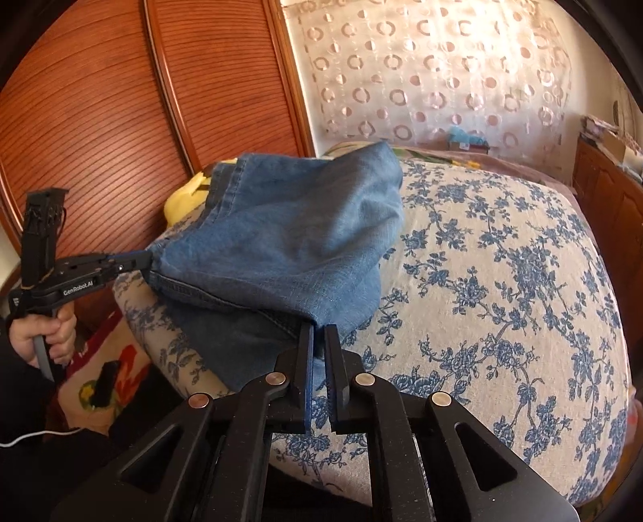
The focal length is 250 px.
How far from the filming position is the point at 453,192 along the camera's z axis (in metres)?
0.310

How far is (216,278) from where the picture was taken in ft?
0.565

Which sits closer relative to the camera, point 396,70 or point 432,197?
point 432,197

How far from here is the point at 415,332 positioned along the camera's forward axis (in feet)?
0.566

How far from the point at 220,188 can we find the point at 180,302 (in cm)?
17.7

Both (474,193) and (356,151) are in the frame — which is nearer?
(356,151)

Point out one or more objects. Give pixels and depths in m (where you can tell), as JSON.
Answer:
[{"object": "slatted wooden wardrobe doors", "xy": [101, 121]}, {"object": "bed", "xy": [502, 281], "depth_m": 0.183}]

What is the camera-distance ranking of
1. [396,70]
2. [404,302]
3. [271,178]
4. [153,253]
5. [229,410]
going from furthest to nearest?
[396,70] → [271,178] → [153,253] → [404,302] → [229,410]

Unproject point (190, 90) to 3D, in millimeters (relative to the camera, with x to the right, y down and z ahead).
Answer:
(-482, -683, 692)

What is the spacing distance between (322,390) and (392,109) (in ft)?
7.118

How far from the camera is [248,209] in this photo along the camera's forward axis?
272 millimetres

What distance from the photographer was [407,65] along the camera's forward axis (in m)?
1.352

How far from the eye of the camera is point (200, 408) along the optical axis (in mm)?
62

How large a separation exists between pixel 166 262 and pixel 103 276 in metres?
0.070

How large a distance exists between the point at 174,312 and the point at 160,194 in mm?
771

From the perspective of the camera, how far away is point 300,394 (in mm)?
73

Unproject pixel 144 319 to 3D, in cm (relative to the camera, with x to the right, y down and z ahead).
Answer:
(-20.3, 6.4, 24.0)

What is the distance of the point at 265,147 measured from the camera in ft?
3.684
